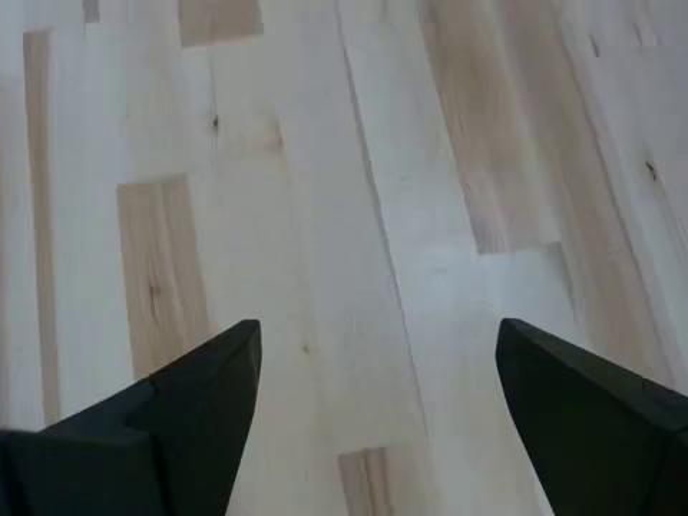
relative depth the surface at [171, 50] wrt the surface at [599, 452] (cm):
19.0
closer: the surface at [277, 261] or the surface at [165, 430]:
surface at [165, 430]
the surface at [337, 202] camera depth (cm):
24.3
lens-to-surface at [422, 412] distance (cm):
22.2
viewer distance to the surface at [483, 389] (cm):
22.4
